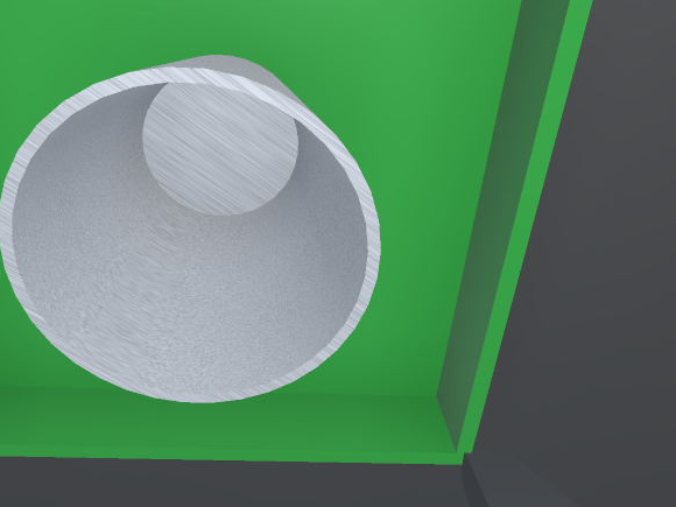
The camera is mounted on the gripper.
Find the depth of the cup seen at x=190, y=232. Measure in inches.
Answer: 8.3 inches
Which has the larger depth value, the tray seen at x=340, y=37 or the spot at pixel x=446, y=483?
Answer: The spot at pixel x=446, y=483
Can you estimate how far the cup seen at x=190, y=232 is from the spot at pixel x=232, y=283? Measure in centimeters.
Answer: 3.1 centimeters
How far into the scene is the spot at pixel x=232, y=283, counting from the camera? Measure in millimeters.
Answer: 192 millimeters
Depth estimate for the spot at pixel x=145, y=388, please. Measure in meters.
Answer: 0.154 meters
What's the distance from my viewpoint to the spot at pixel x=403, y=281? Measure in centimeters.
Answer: 25.1 centimeters
